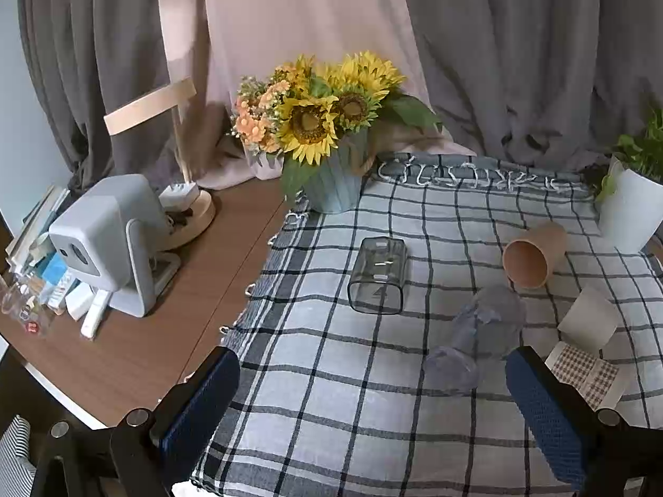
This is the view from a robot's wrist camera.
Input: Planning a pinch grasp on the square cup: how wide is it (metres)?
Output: Around 0.069 m across.
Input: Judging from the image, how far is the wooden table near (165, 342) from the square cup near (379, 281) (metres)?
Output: It comes to 0.315 m.
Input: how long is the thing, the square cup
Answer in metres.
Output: 0.102 m end to end.
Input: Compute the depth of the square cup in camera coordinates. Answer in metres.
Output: The camera is 0.371 m from the square cup.
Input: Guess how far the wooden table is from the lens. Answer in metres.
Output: 0.381 m or so.
